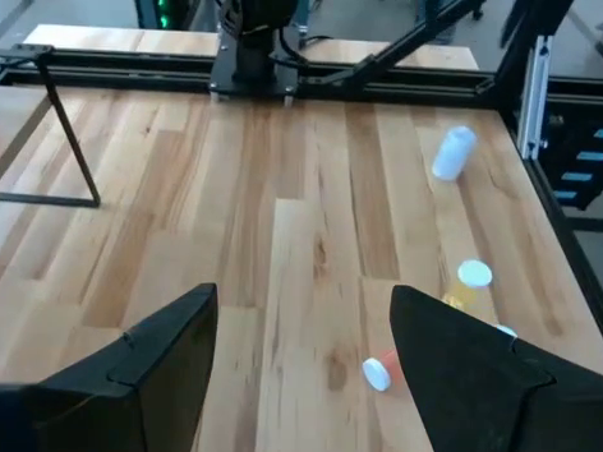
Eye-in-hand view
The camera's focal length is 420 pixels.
A graduated filter darkens the photo progressively toward its bottom edge. Which of the white cap at 376,372 or the white bottle at 457,144 gets darkened more?
the white cap
Laying a cloth over one half of the frame, left or right, which half leaves the white bottle at 457,144 uncovered?
left
Would a small leftward step of the gripper, as seen by the wrist camera, shrink its side-to-side gap to the white bottle at 457,144?
no
